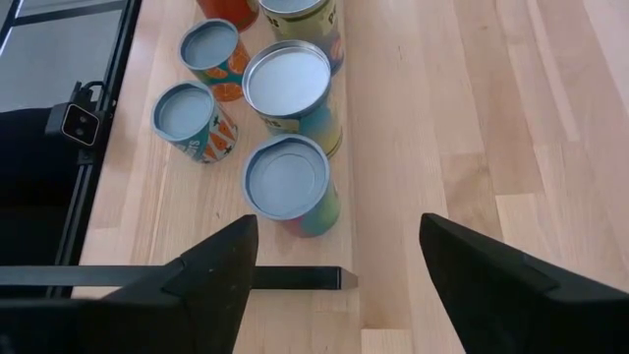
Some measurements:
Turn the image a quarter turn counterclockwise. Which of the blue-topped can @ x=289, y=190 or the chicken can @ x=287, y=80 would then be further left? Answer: the chicken can
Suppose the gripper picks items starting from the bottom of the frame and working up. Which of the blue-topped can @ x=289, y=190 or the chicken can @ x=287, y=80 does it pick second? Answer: the chicken can
